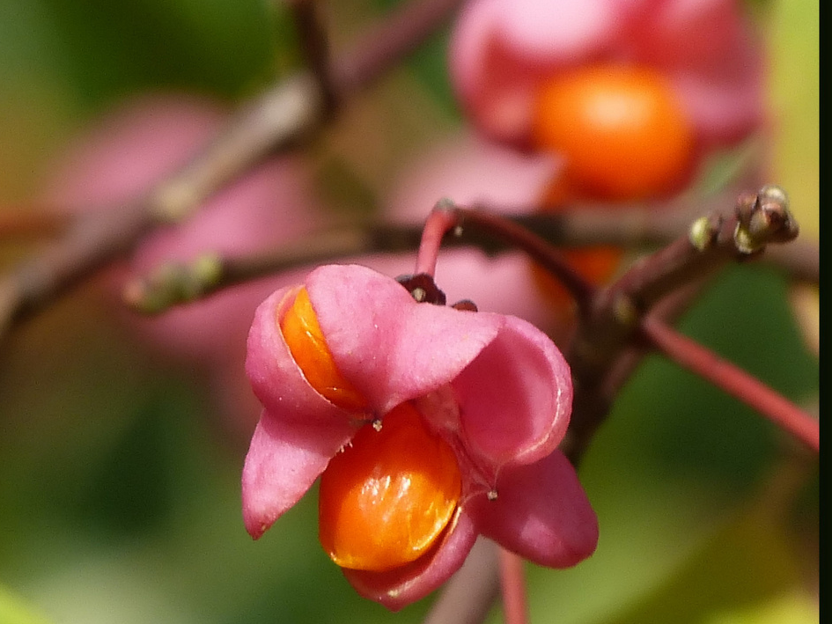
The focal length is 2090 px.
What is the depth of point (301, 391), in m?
0.077
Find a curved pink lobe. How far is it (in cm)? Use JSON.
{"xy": [393, 334], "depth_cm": 7.6}
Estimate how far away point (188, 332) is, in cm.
13.5
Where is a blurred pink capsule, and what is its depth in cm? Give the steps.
Pixel: (612, 25)
Edge pixels: (452, 35), (748, 25)
Apparent size = √((748 - 452)² + (35 - 25)²) = 296 px
True size ≈ 1.5 cm
Distance from the camera = focal length · true size / apparent size = 2090 · 1.5 / 296 = 10.6 cm
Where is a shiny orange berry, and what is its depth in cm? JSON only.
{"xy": [388, 494], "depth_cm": 7.8}
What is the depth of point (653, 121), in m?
0.106
